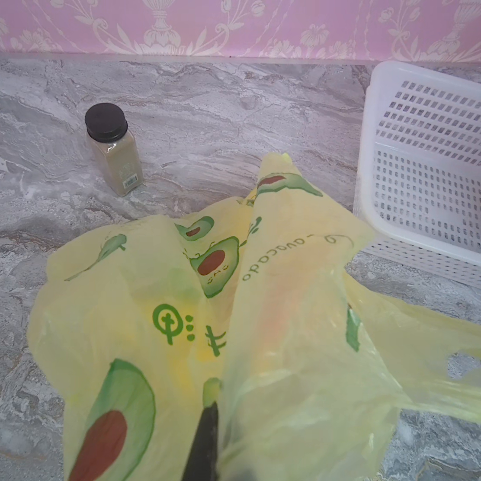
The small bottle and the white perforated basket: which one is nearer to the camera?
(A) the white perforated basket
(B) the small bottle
B
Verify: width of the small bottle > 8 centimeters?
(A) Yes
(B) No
B
